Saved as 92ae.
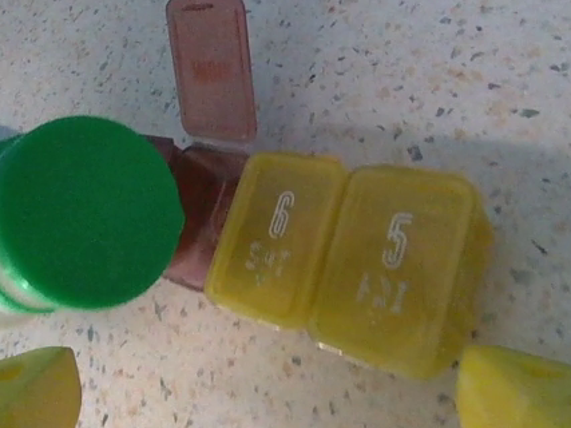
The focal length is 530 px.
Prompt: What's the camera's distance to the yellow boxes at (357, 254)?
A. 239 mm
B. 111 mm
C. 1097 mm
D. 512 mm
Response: B

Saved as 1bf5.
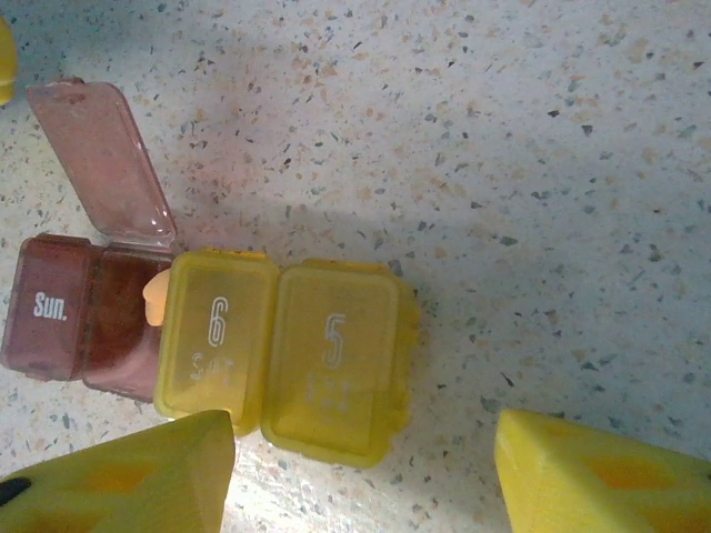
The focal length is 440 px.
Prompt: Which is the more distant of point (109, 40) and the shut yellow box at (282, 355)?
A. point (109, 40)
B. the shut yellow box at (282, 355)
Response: A

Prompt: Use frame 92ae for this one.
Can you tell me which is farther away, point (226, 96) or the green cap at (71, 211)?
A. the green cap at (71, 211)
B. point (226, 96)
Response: B

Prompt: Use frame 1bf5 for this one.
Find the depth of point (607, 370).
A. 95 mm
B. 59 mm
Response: A

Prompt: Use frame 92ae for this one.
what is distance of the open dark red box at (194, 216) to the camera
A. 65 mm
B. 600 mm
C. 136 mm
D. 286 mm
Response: C

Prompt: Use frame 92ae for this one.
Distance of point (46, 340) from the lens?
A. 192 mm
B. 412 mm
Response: A

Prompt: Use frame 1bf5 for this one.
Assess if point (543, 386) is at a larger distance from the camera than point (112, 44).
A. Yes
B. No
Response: B

